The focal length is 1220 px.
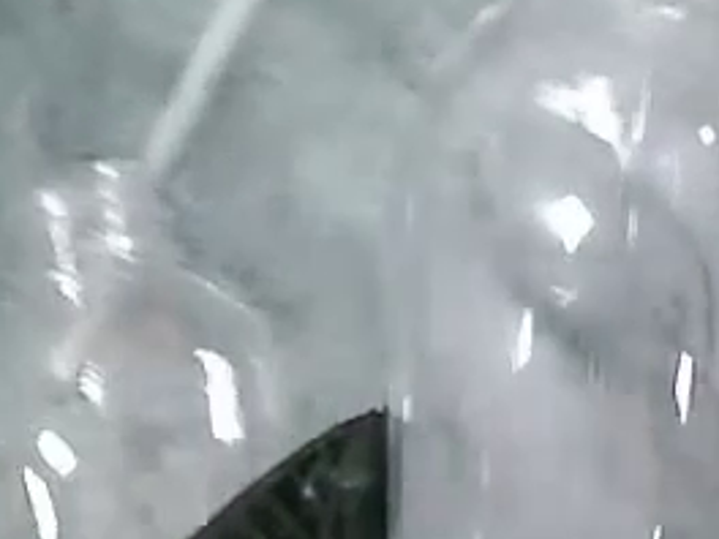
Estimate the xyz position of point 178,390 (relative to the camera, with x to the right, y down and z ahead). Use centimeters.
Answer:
(-2.7, 1.8, 19.3)

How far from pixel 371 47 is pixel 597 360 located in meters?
0.056

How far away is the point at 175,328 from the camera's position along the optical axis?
0.622ft

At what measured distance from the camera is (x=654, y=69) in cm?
15.1

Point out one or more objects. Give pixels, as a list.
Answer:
- clear bottle [625,317]

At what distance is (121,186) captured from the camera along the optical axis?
18.4 centimetres

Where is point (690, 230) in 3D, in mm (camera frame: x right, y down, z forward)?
(41, -5, 151)

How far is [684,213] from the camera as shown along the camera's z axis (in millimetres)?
151

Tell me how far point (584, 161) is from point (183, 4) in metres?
0.061

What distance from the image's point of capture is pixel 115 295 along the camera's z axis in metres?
0.189

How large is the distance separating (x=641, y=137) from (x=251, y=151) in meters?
0.059

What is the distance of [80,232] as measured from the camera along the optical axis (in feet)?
0.613

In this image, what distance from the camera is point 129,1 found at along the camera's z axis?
176 millimetres

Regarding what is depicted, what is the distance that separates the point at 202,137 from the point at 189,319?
2.8cm

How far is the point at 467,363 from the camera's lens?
15.4cm
